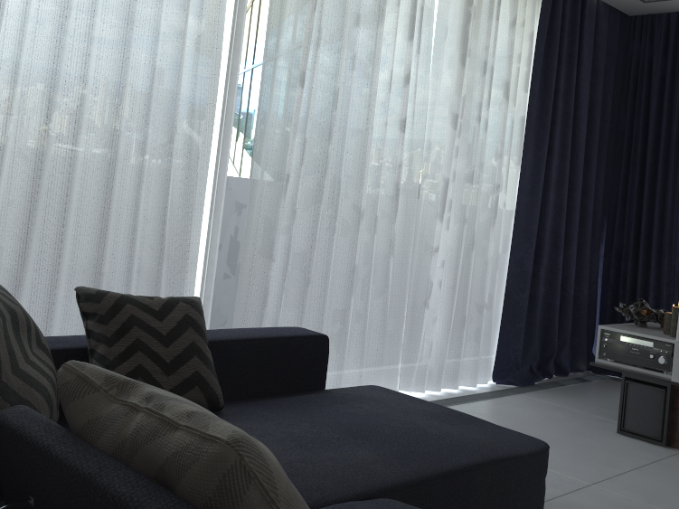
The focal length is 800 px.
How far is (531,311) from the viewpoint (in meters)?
5.11

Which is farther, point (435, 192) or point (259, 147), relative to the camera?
point (435, 192)

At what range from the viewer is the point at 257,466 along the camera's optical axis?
40.2 inches

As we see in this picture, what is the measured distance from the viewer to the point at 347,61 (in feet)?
12.3

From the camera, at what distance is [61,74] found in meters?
2.86

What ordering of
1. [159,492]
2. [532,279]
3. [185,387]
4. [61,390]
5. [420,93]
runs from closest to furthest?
[159,492]
[61,390]
[185,387]
[420,93]
[532,279]

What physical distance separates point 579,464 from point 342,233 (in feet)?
4.84

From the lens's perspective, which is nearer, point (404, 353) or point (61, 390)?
point (61, 390)

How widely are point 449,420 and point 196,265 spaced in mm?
1254

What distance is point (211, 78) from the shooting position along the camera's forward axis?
3.29m

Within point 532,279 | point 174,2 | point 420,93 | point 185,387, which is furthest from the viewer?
point 532,279

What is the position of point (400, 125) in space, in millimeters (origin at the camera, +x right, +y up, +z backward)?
(307, 655, -4001)

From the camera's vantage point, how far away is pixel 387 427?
2506mm

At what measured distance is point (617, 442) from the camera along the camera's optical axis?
3.86 m

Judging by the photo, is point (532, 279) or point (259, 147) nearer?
point (259, 147)

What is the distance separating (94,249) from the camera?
9.93 ft

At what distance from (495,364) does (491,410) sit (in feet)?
2.36

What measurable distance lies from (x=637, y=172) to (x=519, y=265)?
126 cm

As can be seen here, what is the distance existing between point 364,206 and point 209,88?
106 centimetres

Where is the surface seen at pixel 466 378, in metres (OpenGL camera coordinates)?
(0.74, -0.71, -4.70)

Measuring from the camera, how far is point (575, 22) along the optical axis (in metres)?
5.03

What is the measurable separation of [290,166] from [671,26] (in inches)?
129

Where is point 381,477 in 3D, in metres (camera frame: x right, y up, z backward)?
(0.11, -0.56, -2.10)
